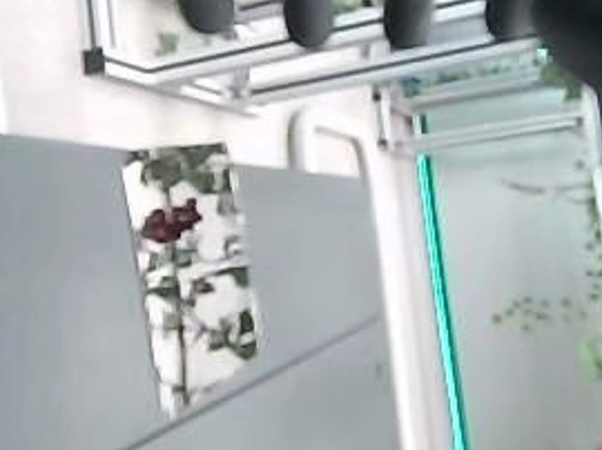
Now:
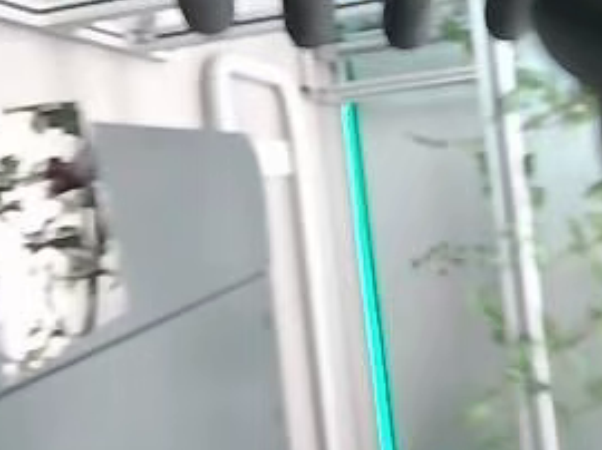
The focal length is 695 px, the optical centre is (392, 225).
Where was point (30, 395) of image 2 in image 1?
[178, 438]
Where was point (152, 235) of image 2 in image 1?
[283, 276]
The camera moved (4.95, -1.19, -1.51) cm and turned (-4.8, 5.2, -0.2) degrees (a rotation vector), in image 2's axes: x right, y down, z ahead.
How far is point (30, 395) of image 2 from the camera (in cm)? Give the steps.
Same point in image 1: (178, 438)
Lens distortion: small
Corrected for the turn = (178, 438) rotated by (4.8, -5.2, 0.2) degrees = (112, 381)
Disparity in x = 112 - 30 = 82 px
Pixels from centre = 112 - 392 = -280 px
Depth = (focal length · move right - pixels from centre · move ahead) / disparity = (695 · 4.95 - (-280) · (-1.51)) / 82 = (3440.25 - 422.8) / 82 = 3017.45 / 82 = 36.8 cm
